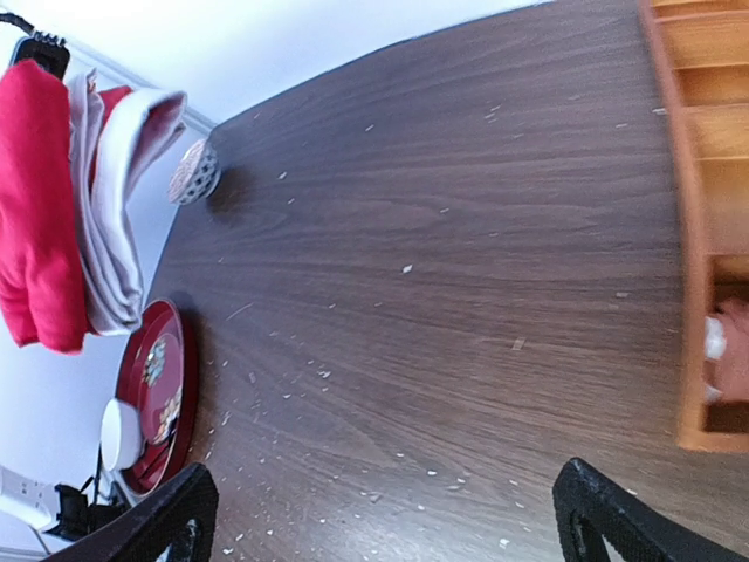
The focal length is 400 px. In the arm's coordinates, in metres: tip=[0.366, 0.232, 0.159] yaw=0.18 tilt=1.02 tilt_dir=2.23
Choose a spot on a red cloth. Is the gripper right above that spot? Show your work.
Red cloth: pixel (42, 301)
Where the gripper would land: (542, 462)
Error right in the picture: about -0.079 m
Error up in the picture: about 0.047 m
Picture right, in the arm's axes = (cos(yaw), sin(yaw)) = (cos(0.18), sin(0.18)) = (0.984, 0.179)
Picture up, in the arm's axes = (-sin(yaw), cos(yaw)) = (-0.179, 0.984)
Move = error right * picture right + error up * picture up = -0.079 * (0.984, 0.179) + 0.047 * (-0.179, 0.984) = (-0.086, 0.032) m
New position = tip + move = (0.366, 0.232) + (-0.086, 0.032) = (0.280, 0.264) m
Distance to move = sqrt((-0.086)^2 + 0.032^2) = 0.092 m
Lined up (within 0.02 m)? 0.092 >= 0.02, so no
